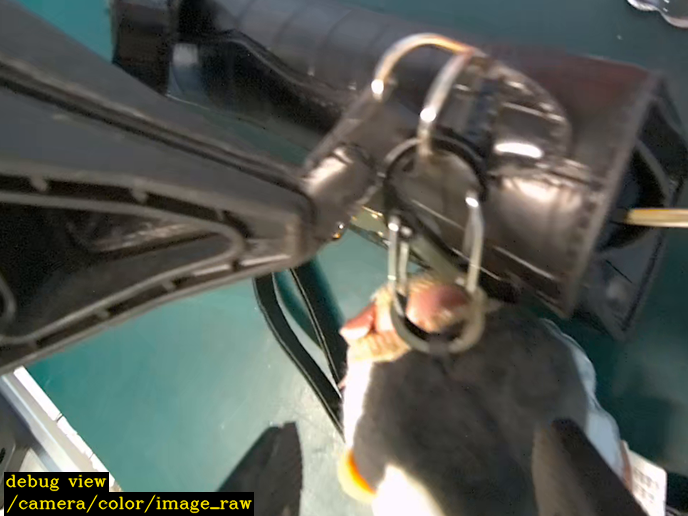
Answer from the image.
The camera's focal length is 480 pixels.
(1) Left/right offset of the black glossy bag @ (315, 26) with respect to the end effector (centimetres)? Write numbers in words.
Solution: left: three centimetres
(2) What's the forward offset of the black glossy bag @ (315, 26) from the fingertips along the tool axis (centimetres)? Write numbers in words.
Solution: ten centimetres
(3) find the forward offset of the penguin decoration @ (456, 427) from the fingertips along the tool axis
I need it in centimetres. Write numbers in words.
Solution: two centimetres
